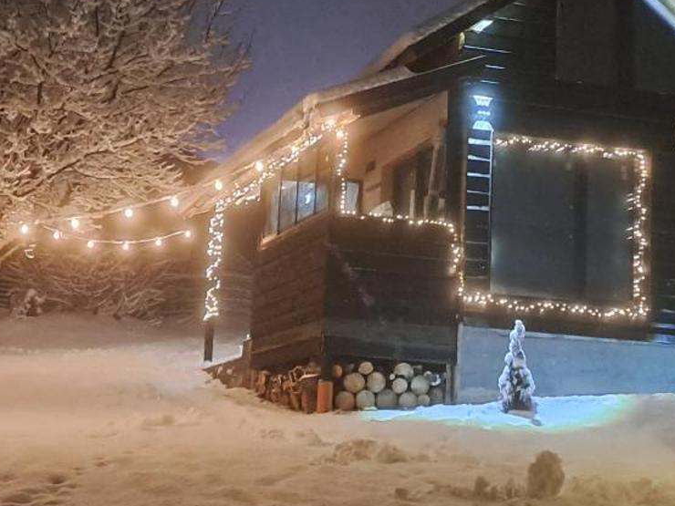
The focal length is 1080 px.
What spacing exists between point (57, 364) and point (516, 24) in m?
12.1

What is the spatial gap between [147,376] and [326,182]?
5.95 metres

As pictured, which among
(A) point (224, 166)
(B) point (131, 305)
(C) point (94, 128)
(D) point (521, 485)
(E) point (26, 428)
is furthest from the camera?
(B) point (131, 305)

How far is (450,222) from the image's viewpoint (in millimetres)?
15930

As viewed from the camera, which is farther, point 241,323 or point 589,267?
point 241,323

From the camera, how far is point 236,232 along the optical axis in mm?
36521

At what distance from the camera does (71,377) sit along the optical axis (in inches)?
803

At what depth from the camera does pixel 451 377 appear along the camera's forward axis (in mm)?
15286

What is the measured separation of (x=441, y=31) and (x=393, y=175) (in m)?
3.65

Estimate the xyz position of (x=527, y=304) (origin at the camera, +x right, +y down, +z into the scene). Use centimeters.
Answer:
(288, 78, 1609)

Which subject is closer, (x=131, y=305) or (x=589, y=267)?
(x=589, y=267)

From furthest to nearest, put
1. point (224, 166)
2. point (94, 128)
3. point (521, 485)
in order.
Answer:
point (224, 166)
point (94, 128)
point (521, 485)

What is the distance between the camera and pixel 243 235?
3667cm

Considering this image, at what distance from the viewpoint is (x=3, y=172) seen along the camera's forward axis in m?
15.3

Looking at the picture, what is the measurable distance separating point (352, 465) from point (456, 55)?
9290 millimetres

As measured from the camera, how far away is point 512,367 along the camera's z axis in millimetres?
13472

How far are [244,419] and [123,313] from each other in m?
19.0

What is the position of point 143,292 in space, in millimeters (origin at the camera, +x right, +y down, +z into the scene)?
(-5632, 1151, 31706)

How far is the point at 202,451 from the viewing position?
32.5ft

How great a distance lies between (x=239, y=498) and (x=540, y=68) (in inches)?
441

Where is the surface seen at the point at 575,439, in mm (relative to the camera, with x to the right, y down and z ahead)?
(2513, 1975, 11230)

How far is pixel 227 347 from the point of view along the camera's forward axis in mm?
26060
